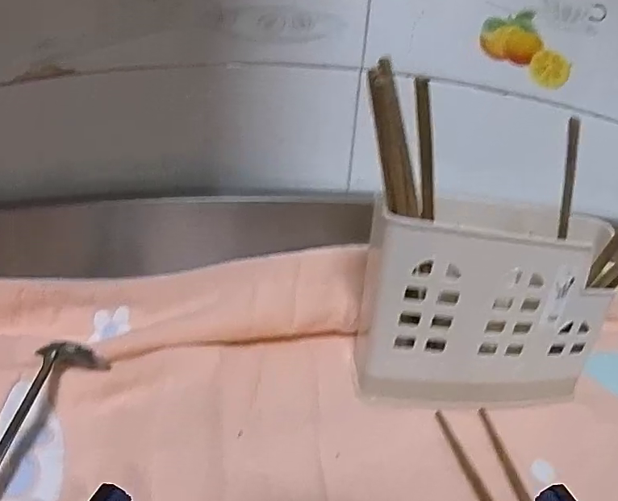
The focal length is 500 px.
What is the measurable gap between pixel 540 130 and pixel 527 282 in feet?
0.655

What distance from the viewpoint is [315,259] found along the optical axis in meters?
0.411

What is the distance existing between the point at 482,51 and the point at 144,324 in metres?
0.370

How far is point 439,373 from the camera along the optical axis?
13.43 inches

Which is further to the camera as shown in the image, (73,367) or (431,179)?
(73,367)

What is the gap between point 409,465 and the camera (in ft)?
0.955

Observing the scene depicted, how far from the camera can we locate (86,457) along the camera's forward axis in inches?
10.85

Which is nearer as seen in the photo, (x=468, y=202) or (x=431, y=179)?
(x=431, y=179)

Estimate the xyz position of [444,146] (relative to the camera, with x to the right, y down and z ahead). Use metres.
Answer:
(0.118, -0.096, 0.429)

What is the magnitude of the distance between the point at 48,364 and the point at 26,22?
0.277 meters

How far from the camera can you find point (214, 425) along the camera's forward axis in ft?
1.026

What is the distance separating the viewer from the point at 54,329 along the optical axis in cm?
39.1

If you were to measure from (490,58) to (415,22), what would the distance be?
0.075 metres

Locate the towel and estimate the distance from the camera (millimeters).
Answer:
(288, 442), 304 millimeters

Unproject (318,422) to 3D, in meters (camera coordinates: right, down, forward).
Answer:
(0.006, 0.116, 0.324)

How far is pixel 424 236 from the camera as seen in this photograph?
29.8 cm

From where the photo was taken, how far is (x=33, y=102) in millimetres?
363

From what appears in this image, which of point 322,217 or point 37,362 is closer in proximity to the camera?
point 37,362
